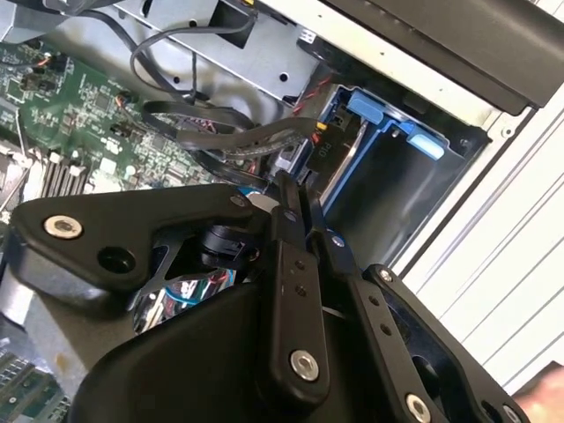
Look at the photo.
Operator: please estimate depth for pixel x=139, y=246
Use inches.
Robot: 3.0 inches
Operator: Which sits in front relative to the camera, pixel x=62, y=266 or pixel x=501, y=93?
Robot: pixel x=62, y=266
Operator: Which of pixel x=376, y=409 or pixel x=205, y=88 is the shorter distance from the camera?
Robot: pixel x=376, y=409
